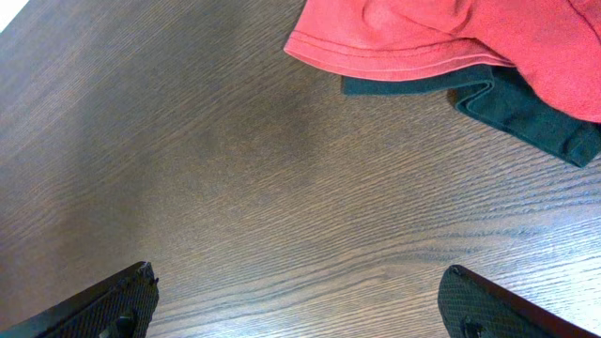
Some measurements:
How far forward of the tool tip is the red garment at 441,38, along the tool axis?
14.1 cm

does the gripper need to shift right to line up with the red garment at 441,38
Answer yes or no.
yes

